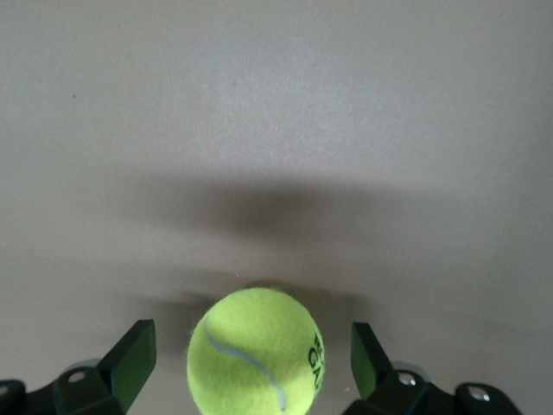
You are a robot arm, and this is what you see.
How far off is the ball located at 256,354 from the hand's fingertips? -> around 21 mm
